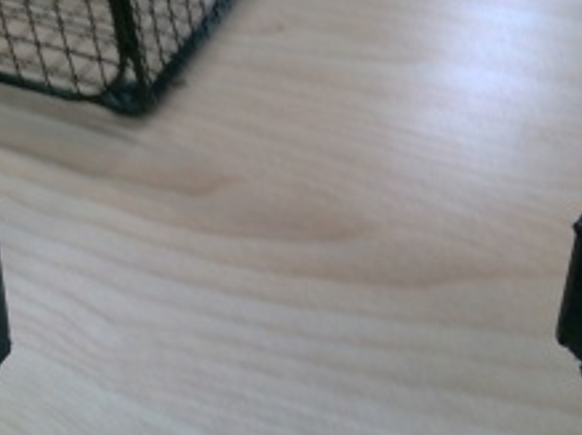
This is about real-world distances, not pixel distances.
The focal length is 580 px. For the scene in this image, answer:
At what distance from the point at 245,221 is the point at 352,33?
11.9 cm

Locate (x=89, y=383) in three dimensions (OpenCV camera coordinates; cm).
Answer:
(-5.6, 4.6, 15.6)

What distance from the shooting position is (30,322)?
0.545 feet

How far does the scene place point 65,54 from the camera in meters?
0.242

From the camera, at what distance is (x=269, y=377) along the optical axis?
0.161m

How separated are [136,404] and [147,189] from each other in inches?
3.01

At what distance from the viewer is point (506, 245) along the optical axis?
19.4 centimetres

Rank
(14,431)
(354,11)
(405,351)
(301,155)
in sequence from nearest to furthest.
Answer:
(14,431), (405,351), (301,155), (354,11)

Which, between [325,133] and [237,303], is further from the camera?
[325,133]

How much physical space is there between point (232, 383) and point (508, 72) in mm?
177

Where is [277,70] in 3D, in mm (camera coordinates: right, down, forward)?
(-6, -63, 246)

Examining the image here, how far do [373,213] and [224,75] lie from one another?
0.299 ft

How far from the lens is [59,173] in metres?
0.202

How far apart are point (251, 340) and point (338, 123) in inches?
3.84

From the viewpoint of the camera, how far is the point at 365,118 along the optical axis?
22.9 cm

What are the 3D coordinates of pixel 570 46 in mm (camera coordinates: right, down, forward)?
(122, -76, 264)

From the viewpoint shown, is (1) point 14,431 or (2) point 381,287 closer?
(1) point 14,431

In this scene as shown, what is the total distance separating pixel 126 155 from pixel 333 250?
0.278ft

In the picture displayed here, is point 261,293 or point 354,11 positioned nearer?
point 261,293

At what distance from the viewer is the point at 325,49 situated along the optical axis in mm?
256

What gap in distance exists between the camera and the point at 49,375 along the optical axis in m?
0.157

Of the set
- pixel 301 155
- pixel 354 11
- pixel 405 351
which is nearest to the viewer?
pixel 405 351

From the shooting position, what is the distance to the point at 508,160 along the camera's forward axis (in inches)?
8.59
